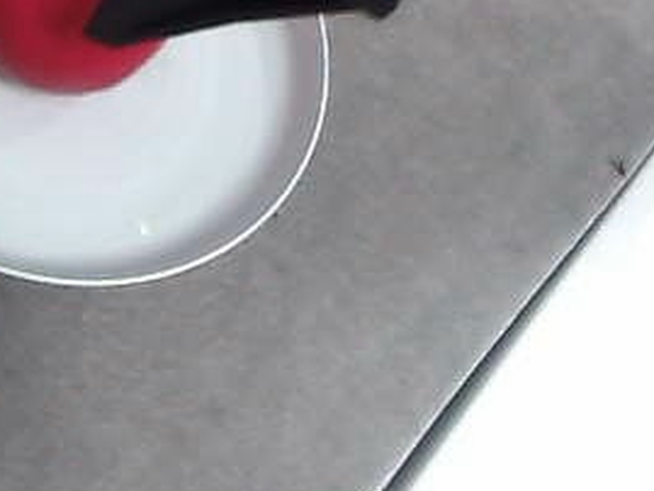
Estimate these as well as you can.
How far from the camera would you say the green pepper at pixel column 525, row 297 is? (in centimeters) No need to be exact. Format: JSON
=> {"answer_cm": null}
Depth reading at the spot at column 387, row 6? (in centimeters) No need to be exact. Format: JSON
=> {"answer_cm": 28}
